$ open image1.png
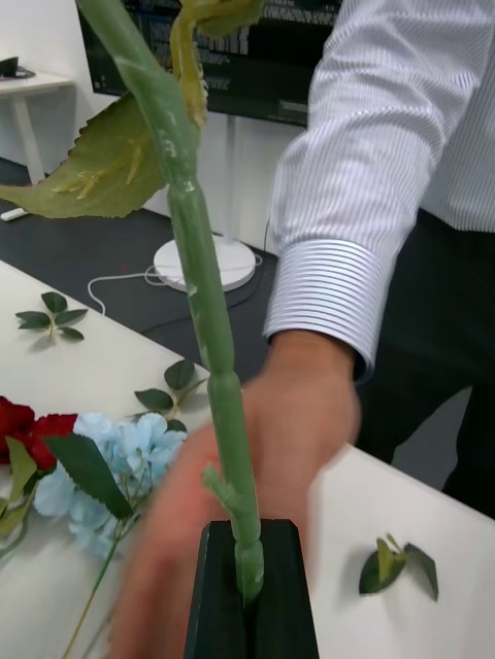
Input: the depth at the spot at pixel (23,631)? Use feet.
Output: Somewhere near 1.1 feet.
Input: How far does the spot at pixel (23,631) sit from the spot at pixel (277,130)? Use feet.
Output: Estimated: 6.5 feet.
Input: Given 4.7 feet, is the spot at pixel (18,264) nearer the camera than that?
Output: no
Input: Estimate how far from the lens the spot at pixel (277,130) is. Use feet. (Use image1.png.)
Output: It's roughly 6.2 feet from the lens.
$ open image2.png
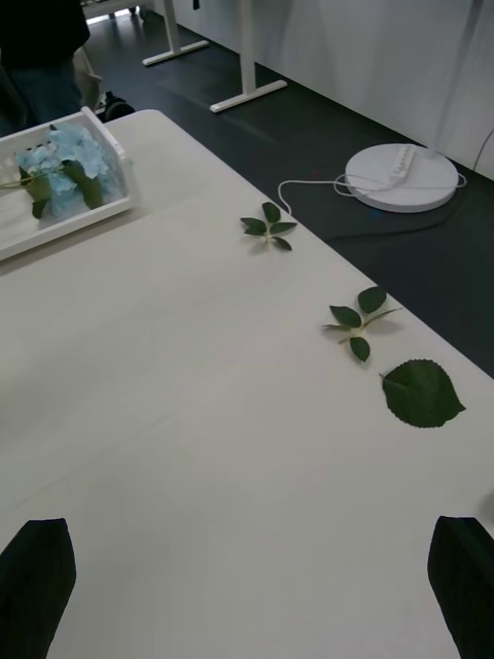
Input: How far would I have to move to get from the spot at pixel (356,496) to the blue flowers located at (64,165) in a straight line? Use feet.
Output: Estimated: 2.7 feet.
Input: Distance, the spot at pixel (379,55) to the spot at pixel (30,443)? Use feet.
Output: Just about 8.1 feet.
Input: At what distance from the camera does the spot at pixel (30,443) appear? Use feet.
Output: Looks like 1.8 feet.
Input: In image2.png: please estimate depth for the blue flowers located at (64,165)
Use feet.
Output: 2.7 feet from the camera.
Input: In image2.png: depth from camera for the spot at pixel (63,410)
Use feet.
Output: The spot at pixel (63,410) sits about 1.9 feet away.
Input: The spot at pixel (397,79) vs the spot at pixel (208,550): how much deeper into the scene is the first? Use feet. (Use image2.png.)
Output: It's 5.5 feet farther away.
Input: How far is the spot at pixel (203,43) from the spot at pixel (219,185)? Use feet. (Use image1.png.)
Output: Estimated: 2.5 feet.
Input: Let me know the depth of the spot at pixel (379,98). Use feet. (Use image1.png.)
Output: Close to 1.0 feet.
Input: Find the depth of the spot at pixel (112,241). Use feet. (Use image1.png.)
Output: Depth: 7.8 feet.
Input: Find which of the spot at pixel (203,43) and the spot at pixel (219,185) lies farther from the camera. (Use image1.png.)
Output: the spot at pixel (219,185)
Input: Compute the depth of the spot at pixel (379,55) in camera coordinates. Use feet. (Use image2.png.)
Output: 7.0 feet or so.
